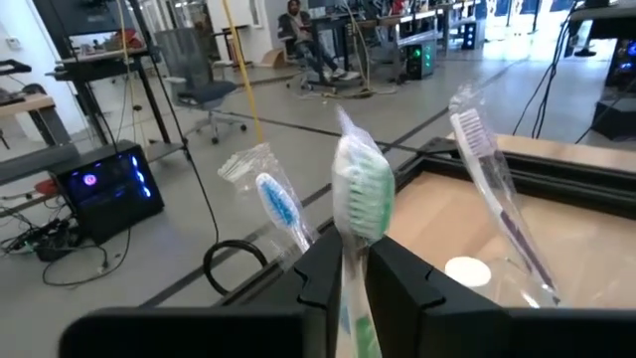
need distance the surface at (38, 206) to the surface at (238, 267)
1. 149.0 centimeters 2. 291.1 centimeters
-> 1
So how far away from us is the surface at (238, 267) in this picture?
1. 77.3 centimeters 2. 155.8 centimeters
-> 2
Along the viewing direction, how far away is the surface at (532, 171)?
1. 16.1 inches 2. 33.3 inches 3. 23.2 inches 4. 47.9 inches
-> 1
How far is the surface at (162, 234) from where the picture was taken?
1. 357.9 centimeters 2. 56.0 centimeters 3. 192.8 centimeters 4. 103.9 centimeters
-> 3
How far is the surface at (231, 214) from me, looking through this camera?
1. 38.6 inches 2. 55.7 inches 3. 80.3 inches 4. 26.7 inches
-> 3
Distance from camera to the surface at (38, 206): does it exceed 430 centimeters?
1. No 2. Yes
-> 1
